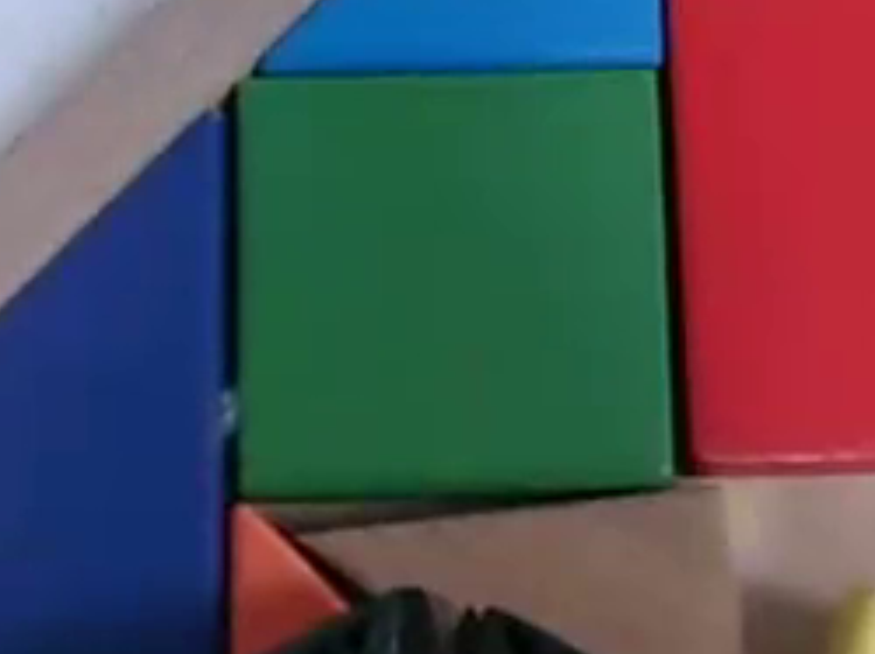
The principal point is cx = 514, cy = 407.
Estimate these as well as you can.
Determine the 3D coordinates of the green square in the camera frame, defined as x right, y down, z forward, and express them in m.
(-0.006, -0.014, 0.131)
